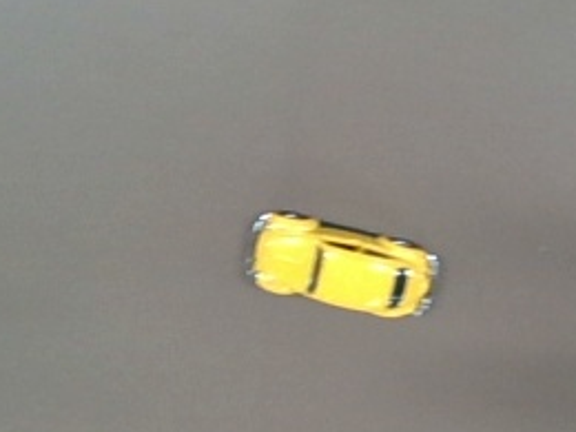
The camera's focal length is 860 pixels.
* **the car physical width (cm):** 4.7
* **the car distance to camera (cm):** 50.1
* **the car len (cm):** 11.3
